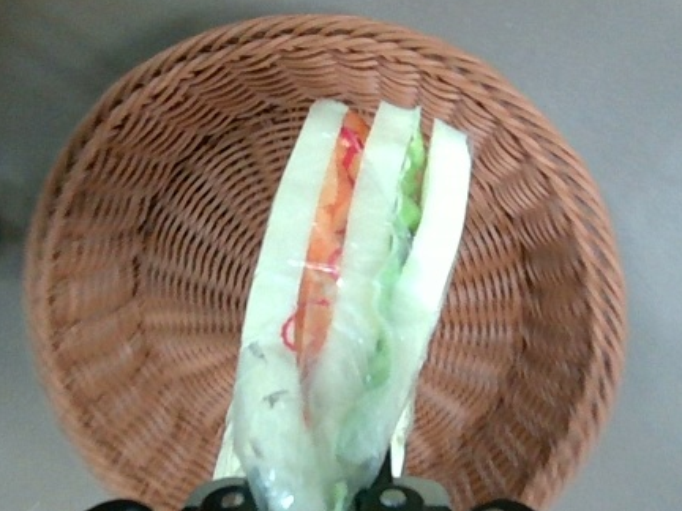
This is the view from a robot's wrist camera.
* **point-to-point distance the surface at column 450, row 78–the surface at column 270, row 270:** 6 inches
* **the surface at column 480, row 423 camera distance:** 13 inches
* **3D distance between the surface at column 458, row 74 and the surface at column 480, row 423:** 8 inches
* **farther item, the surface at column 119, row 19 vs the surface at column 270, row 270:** The surface at column 119, row 19
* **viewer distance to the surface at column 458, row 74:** 10 inches
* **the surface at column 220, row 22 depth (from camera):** 13 inches
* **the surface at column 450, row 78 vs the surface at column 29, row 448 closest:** The surface at column 450, row 78
